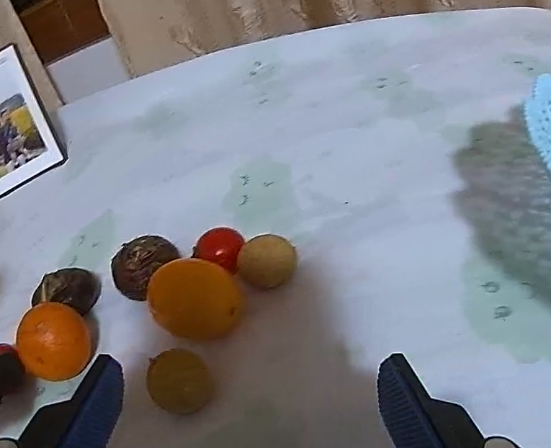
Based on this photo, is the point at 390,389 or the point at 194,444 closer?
the point at 390,389

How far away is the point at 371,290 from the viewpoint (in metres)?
0.193

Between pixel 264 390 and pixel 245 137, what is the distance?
0.215 meters

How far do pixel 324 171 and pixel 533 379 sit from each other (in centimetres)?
17.6

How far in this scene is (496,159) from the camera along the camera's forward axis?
239 millimetres

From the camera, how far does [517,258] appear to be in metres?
0.182

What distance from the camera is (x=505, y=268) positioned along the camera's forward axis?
0.180 metres

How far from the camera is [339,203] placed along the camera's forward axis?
0.804 ft

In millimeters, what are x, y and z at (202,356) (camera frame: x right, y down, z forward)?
(-32, 58, 187)

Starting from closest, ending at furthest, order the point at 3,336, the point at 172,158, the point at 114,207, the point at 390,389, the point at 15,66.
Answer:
the point at 390,389 → the point at 3,336 → the point at 114,207 → the point at 172,158 → the point at 15,66

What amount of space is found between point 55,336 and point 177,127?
250mm

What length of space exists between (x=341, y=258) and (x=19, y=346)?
0.164 meters

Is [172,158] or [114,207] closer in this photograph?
[114,207]

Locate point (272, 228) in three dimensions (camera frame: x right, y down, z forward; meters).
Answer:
(-0.002, 0.003, 0.245)

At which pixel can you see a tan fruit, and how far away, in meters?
[179, 381], 0.159 meters

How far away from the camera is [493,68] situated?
1.082 ft

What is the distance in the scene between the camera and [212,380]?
176 millimetres

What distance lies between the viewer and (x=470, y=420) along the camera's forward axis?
82mm
